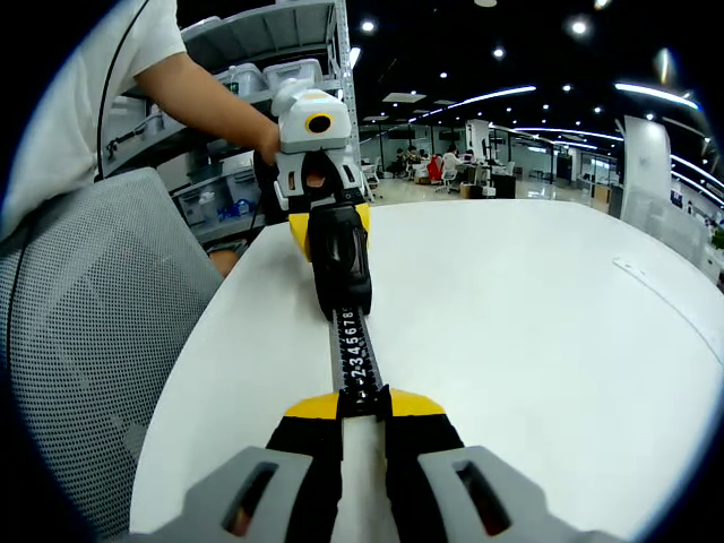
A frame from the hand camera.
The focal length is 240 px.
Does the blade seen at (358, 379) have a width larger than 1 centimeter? yes
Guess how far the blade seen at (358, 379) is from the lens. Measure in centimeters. 12.6 centimeters
